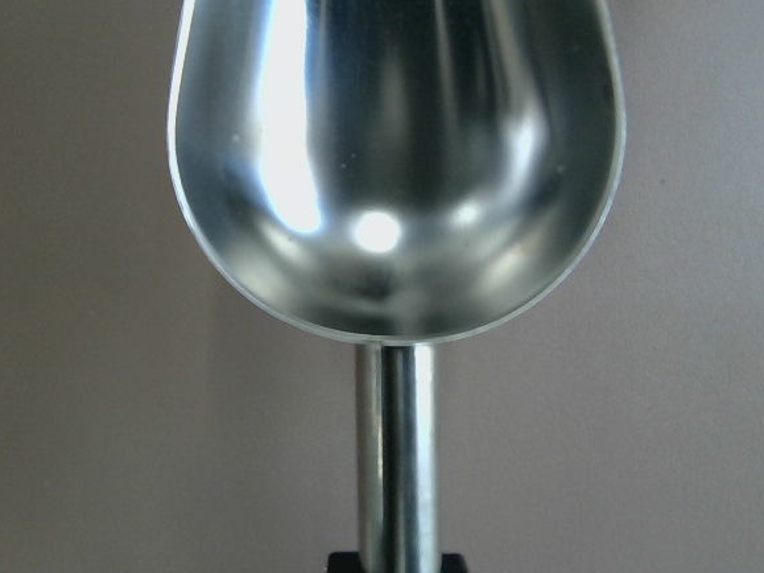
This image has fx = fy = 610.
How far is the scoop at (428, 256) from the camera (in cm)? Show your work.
True span ≈ 7.7 cm
Opposite edges: (209, 256), (579, 256)
Apparent span = 579 - 209 = 370 px
Depth = focal length * true span / apparent span = 610 * 7.7 / 370 = 12.7 cm
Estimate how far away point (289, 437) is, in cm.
23.9
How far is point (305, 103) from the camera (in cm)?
13.1
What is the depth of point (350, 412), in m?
0.239
